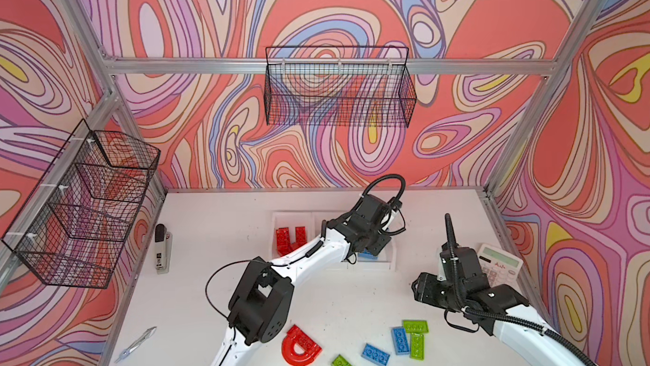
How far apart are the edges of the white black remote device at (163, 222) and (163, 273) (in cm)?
16.8
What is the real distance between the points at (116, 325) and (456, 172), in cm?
119.5
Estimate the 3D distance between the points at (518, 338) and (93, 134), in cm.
98.4
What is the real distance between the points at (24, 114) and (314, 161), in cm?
77.6
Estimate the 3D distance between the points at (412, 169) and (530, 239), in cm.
43.0
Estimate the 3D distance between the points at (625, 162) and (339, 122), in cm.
71.6
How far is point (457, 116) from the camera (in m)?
1.07
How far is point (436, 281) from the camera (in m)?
0.76
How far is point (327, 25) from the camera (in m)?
0.87
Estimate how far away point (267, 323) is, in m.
0.57
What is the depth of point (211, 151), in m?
1.16
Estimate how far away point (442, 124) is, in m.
1.09
